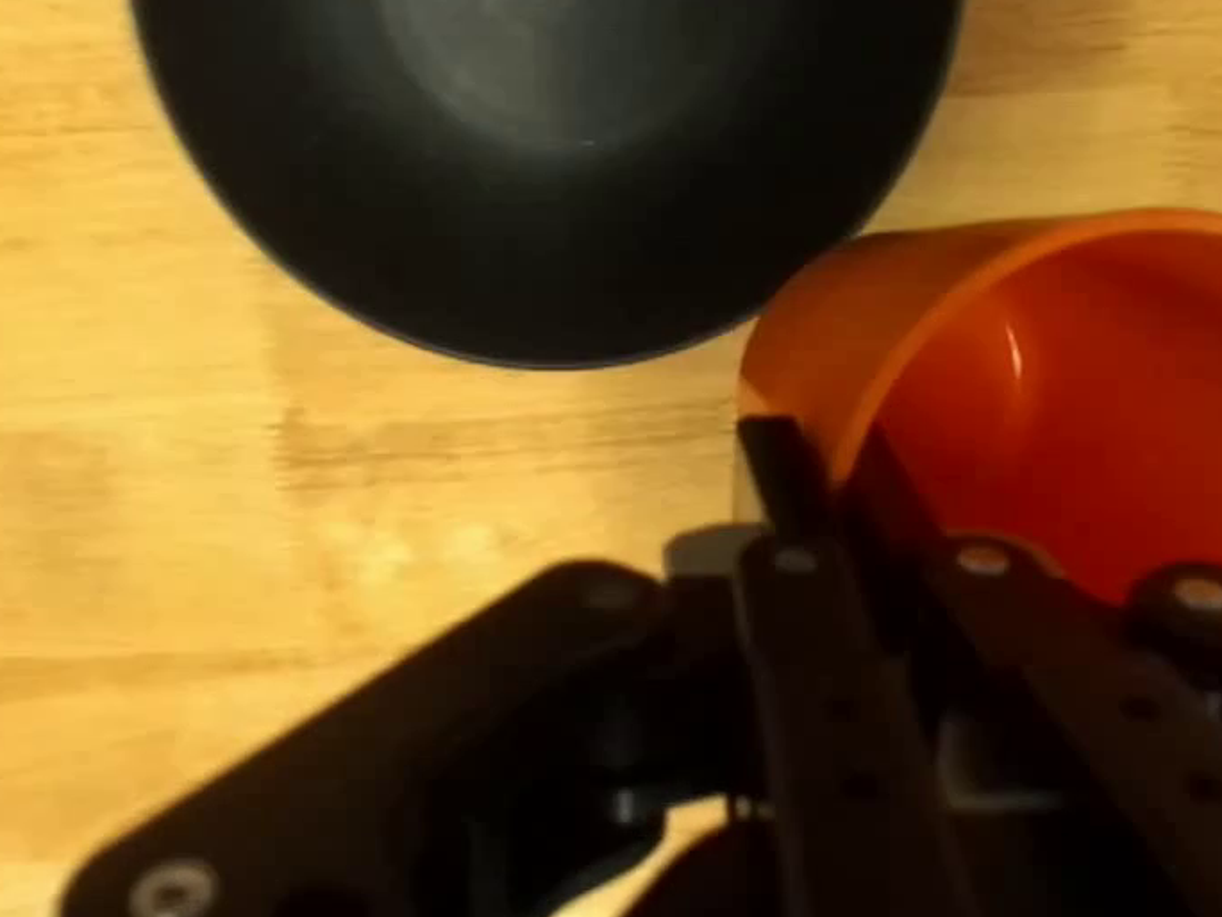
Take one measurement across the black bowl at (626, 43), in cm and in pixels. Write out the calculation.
Real size ≈ 16.8 cm
Endpoints: (145, 43), (953, 43)
Size in pixels = 953 − 145 = 808 px
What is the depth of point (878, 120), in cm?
28.5
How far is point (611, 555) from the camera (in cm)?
38.4
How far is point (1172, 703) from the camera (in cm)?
9.8
